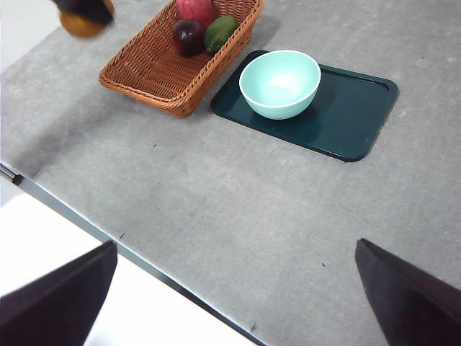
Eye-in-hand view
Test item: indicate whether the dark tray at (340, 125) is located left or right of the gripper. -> right
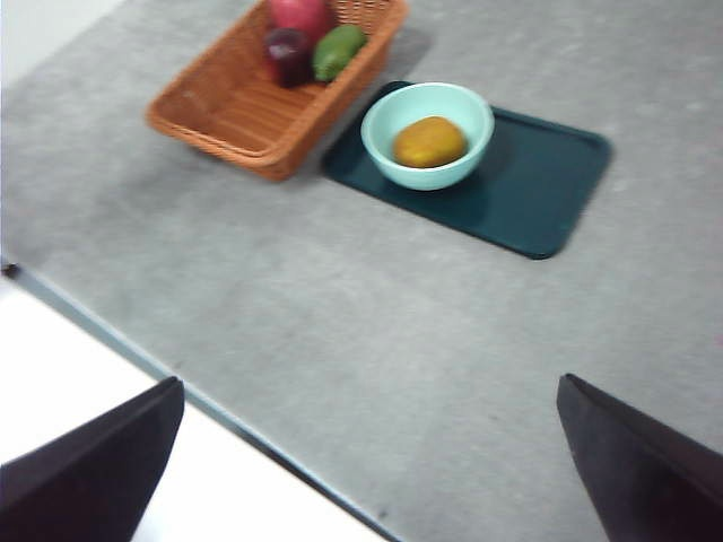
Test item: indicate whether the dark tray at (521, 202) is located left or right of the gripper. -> right
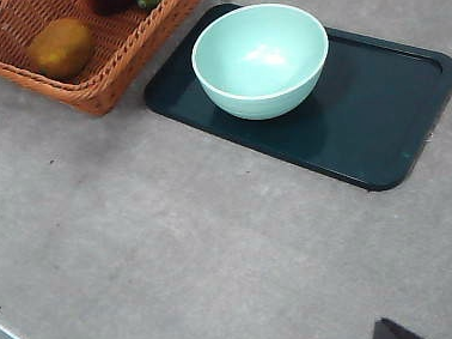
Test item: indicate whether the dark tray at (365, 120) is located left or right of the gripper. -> right
